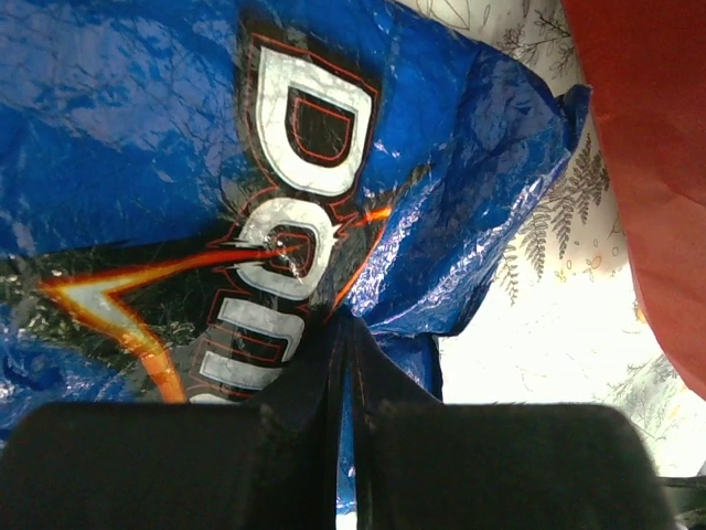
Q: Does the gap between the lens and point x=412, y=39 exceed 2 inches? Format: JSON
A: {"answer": true}
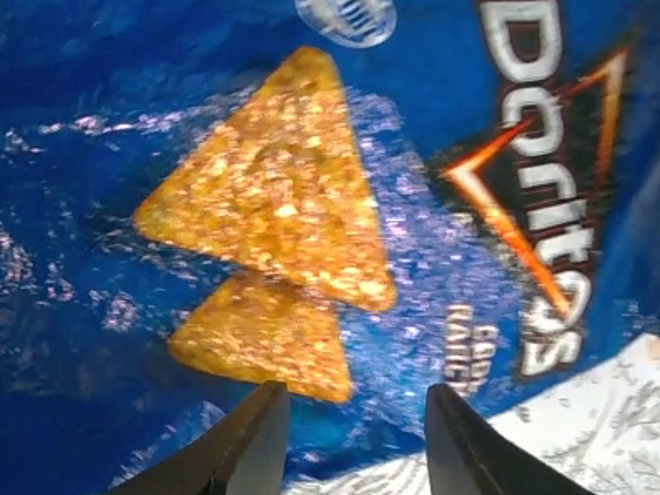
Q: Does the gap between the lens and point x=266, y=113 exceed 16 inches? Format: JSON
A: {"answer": false}
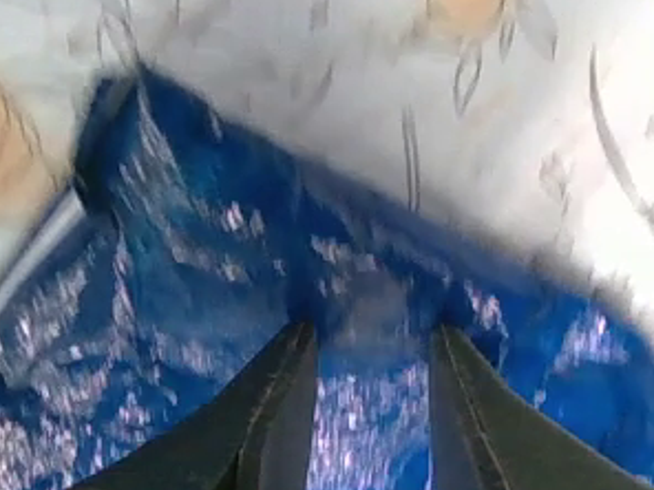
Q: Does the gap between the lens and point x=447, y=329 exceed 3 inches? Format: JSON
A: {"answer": true}
